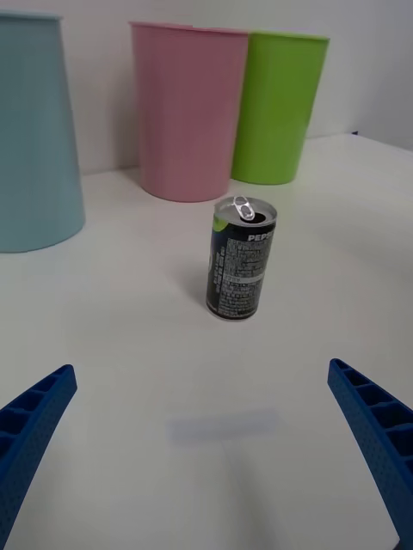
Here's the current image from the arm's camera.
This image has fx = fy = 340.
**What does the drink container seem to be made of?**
Thin metal, probably aluminium

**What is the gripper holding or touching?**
The gripper isn't holding or touching anything.

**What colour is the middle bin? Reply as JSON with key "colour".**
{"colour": "pink"}

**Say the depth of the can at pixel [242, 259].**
Approximately 27.9 centimeters.

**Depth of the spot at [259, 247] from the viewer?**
Approximately 27.4 centimeters.

